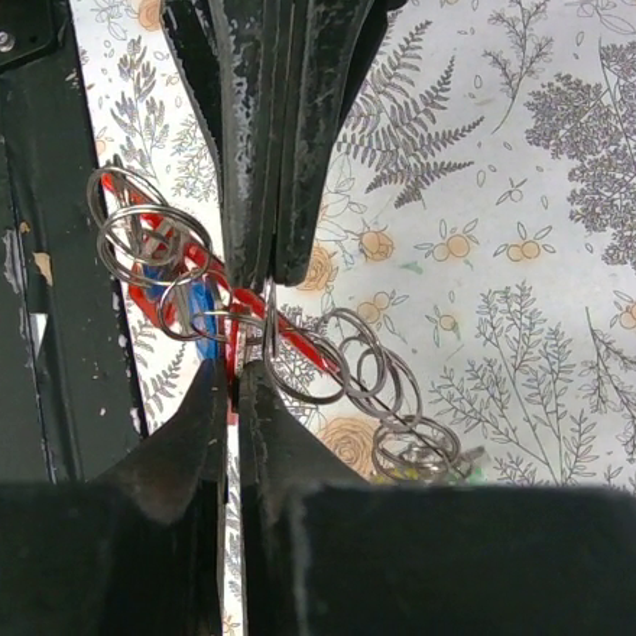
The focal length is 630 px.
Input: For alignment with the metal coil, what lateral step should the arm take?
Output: 3.0 inches right
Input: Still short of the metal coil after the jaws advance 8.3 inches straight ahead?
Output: no
